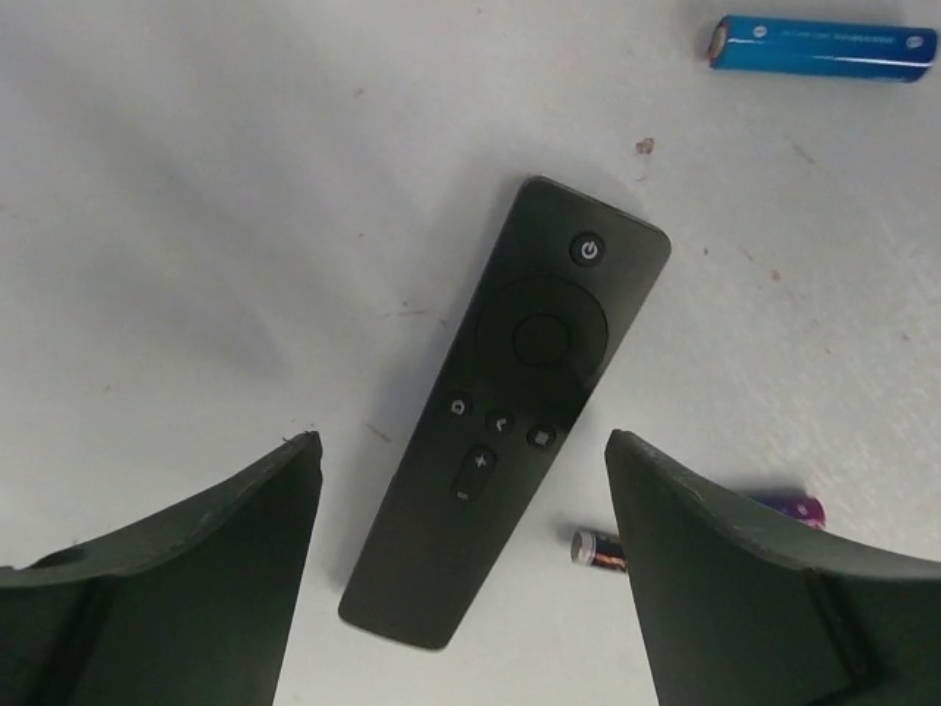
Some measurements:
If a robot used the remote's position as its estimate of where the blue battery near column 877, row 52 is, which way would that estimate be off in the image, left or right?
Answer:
Left.
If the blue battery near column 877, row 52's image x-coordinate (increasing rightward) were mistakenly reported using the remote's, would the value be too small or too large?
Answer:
Too small.
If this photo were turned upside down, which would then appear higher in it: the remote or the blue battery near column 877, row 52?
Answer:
The remote.
